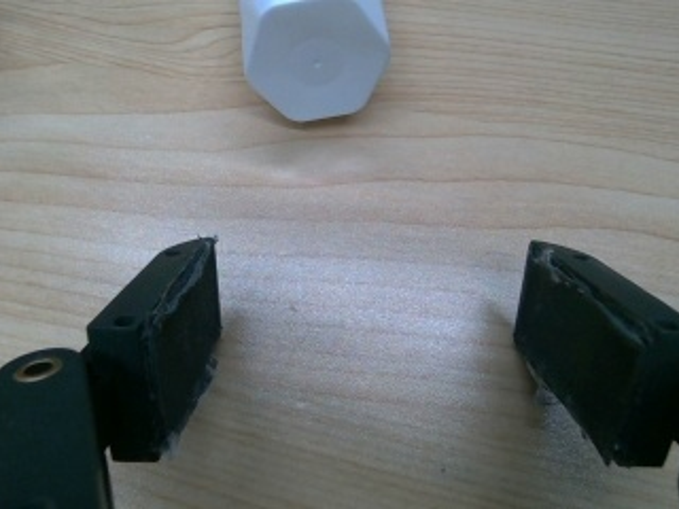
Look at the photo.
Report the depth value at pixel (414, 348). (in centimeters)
10.4
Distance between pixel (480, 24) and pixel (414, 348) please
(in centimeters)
11.9
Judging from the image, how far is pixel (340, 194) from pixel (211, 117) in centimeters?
4.7
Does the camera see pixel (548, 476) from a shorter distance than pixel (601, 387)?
Nope
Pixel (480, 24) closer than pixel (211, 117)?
Nope
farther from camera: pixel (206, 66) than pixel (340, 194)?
Yep
